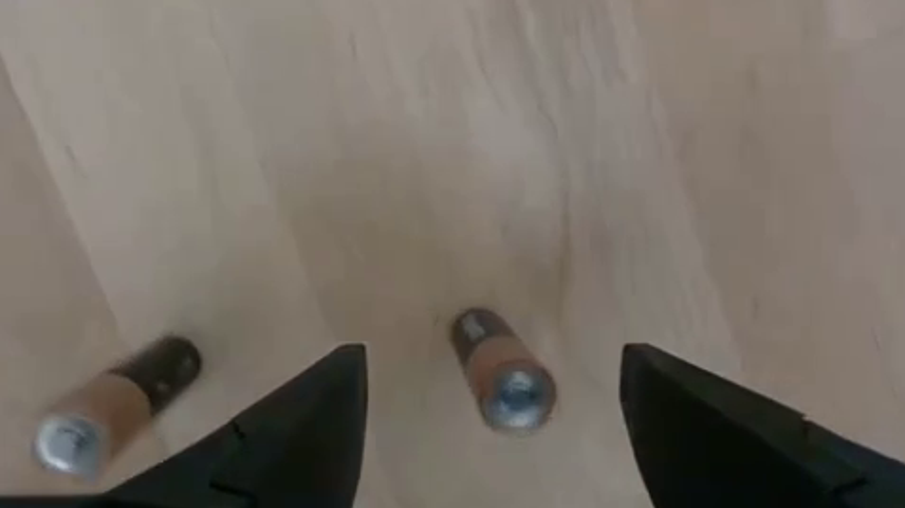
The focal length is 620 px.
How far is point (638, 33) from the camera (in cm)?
13.9
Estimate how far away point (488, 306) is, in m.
0.14
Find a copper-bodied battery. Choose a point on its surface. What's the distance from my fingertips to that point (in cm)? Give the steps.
Where the fingertips would meet: at (501, 365), depth ≈ 10.9 cm
Copper-bodied battery: at (101, 416), depth ≈ 9.9 cm
Ahead = object depth - fingertip depth = 9.9 - 10.9 = -1.0 cm
Right of the fingertips ≈ -6.6 cm
Down from the fingertips ≈ 0.7 cm
Total distance = √(ahead² + right² + down²) = √((-1.0)² + (-6.6)² + 0.7²) = 6.7 cm
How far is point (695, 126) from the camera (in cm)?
14.2
